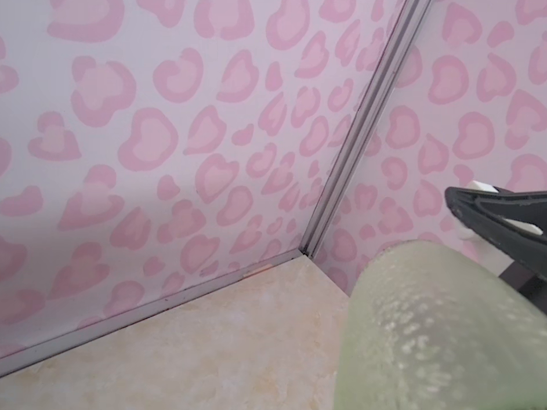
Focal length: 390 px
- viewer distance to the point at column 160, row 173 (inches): 20.3
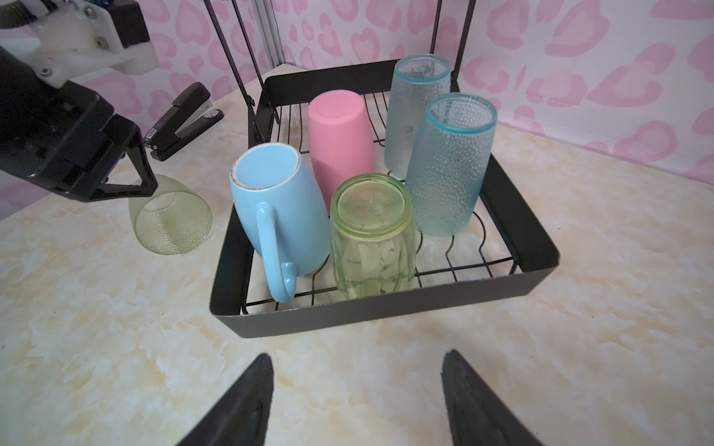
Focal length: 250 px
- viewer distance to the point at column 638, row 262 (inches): 10.5
